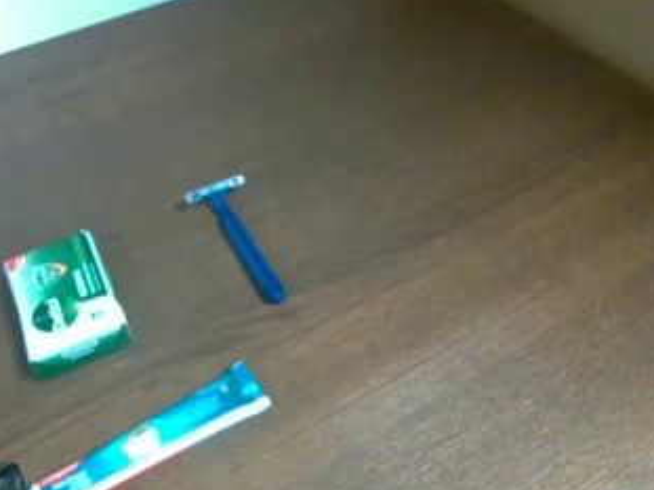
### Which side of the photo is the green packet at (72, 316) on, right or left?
left

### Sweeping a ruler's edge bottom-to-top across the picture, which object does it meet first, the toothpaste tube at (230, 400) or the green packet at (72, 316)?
the toothpaste tube

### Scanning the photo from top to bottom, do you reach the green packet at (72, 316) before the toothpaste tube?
yes

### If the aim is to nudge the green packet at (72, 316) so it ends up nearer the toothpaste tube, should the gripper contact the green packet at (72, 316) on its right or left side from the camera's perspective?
left

